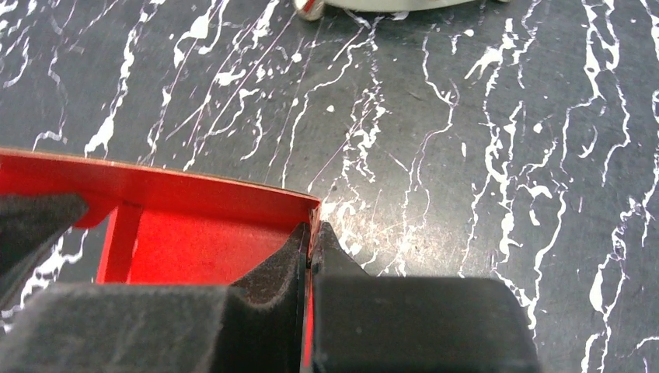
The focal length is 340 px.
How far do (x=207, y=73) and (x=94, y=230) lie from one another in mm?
139

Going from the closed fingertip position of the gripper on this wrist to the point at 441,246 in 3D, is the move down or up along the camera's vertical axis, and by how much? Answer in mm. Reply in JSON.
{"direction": "down", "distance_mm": 22}

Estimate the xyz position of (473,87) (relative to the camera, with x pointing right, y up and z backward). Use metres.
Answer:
(0.109, 0.078, -0.254)

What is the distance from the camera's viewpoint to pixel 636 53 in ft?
0.852

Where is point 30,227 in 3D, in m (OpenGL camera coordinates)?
(-0.124, -0.016, -0.138)

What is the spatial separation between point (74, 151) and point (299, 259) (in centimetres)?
23.6

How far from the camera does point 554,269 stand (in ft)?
0.762

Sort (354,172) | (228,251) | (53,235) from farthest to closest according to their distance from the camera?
(354,172)
(228,251)
(53,235)

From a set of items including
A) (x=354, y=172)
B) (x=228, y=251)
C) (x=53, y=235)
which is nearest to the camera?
(x=53, y=235)

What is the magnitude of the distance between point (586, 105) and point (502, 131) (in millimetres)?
70

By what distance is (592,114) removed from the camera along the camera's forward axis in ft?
0.825

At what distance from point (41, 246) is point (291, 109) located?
0.166 meters

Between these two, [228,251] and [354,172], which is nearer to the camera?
[228,251]

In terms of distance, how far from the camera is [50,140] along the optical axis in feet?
0.802

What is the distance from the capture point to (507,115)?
25.1cm

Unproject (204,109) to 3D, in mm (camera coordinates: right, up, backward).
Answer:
(-93, 59, -249)

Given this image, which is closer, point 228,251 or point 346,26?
point 228,251

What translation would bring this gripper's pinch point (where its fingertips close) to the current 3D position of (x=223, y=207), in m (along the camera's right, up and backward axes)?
(-0.051, 0.008, -0.036)

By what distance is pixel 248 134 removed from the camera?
0.809 feet

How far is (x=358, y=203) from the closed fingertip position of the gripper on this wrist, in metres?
0.094

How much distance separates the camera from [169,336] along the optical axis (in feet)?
0.099

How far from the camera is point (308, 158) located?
0.244 metres

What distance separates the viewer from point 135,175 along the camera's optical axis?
0.135 m

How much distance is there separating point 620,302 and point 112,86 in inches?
15.61

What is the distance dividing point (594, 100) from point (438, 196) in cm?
14.4

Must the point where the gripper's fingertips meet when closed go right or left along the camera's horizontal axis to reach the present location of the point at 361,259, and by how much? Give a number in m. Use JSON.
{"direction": "right", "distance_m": 0.030}

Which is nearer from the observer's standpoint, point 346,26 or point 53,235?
point 53,235
